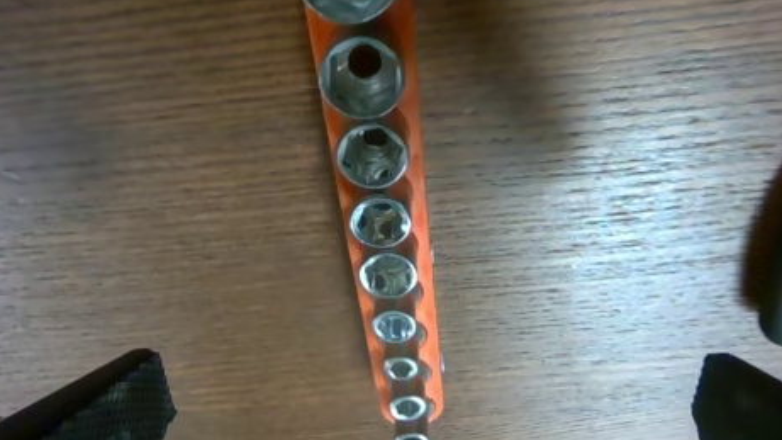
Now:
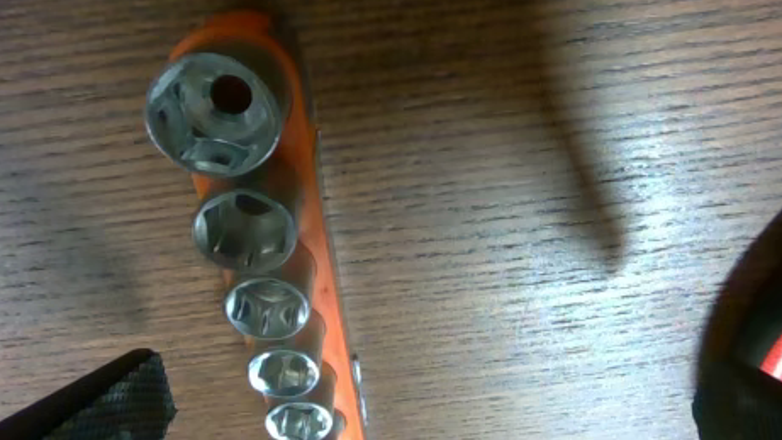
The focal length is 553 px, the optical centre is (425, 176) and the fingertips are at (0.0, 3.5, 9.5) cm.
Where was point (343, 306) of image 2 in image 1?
[422, 188]
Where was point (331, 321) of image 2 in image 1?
[417, 190]
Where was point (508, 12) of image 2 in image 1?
out of view
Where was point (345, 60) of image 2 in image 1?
out of view
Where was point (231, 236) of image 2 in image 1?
[346, 88]
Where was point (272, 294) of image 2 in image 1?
[371, 156]
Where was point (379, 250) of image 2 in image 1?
[458, 134]
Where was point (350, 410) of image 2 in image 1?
[427, 284]
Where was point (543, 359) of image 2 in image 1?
[600, 251]
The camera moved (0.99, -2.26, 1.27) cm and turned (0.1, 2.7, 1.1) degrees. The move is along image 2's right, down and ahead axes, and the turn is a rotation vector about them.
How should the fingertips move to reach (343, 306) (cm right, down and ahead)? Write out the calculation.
In image 1: (422, 188)
Lens distortion: small
Without the rotation = (422, 188) rotated by (-0.1, -2.7, -1.1) degrees = (396, 189)
Disparity in y = 189 - 306 = -117 px
Pixels from centre = 189 - 176 = 13 px
Depth = (focal length * move down - pixels from centre * move ahead) / disparity = (553 * (-2.26) - 13 * 1.27) / (-117) = (-1249.78 - 16.51) / (-117) = -1266.29 / (-117) = 10.8 cm
Right of the camera = (x - centre x) * depth / focal length = (343 - 425) * 10.8 / 553 = -1.6 cm
Down from the camera = (y - centre y) * depth / focal length = (306 - 176) * 10.8 / 553 = 2.5 cm
From the fingertips = (right, down, depth) - fingertips = (-1.6, 2.5, 10.8) - (0.0, 3.5, 9.5) = (-1.6, -1.0, 1.3) cm
Would closing now pinch that exact spot? no
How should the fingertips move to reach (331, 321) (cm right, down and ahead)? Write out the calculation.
In image 1: (417, 190)
Lens distortion: small
Without the rotation = (417, 190) rotated by (-0.1, -2.7, -1.1) degrees = (391, 191)
Disparity in y = 191 - 321 = -130 px
Pixels from centre = 191 - 176 = 15 px
Depth = (focal length * move down - pixels from centre * move ahead) / disparity = (553 * (-2.26) - 15 * 1.27) / (-130) = (-1249.78 - 19.05) / (-130) = -1268.83 / (-130) = 9.8 cm
Right of the camera = (x - centre x) * depth / focal length = (331 - 425) * 9.8 / 553 = -1.7 cm
Down from the camera = (y - centre y) * depth / focal length = (321 - 176) * 9.8 / 553 = 2.6 cm
From the fingertips = (right, down, depth) - fingertips = (-1.7, 2.6, 9.8) - (0.0, 3.5, 9.5) = (-1.7, -0.9, 0.3) cm
Would closing now pinch that exact spot? maybe
